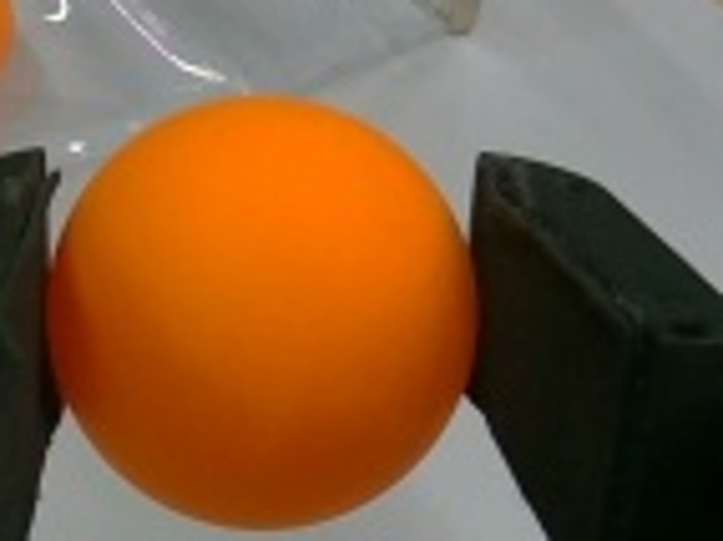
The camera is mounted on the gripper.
Which is the more faraway one, the point at (63,118) or the point at (477,356)? -> The point at (63,118).
The point at (457,179): less than 800 mm from camera? Write 1 for yes and 0 for no. -> 1
Is the point at (255,321) in excess of 40 mm from the lens? Write 1 for yes and 0 for no. -> 1
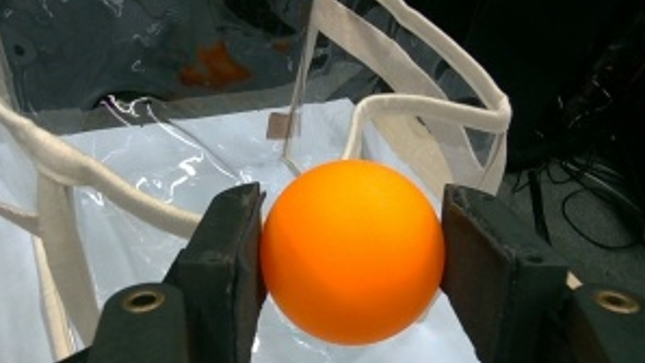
The point at (568,189): less than 1200 mm from camera? Write 1 for yes and 0 for no. -> 0
Is the point at (589,204) in excess of 600 mm from the lens? Write 1 for yes and 0 for no. -> 1
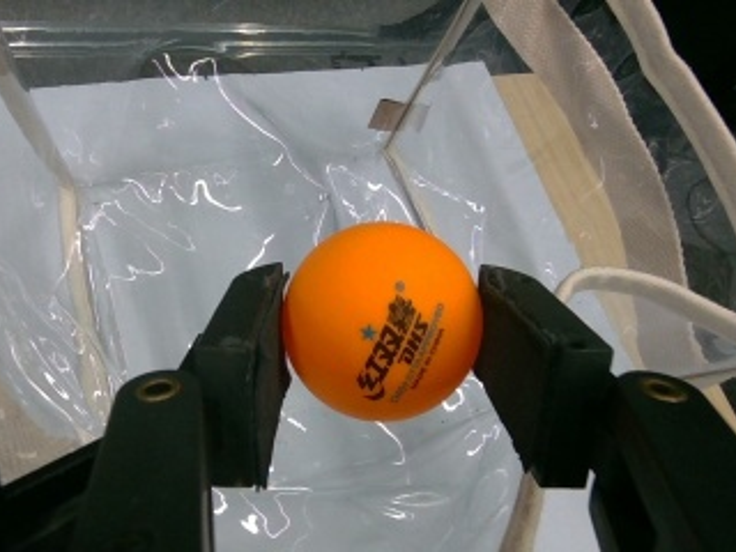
The point at (578,194): less than 210 mm from camera? Write 1 for yes and 0 for no. -> 0
Is the point at (714,26) in excess of 600 mm from the lens? Write 1 for yes and 0 for no. -> 1
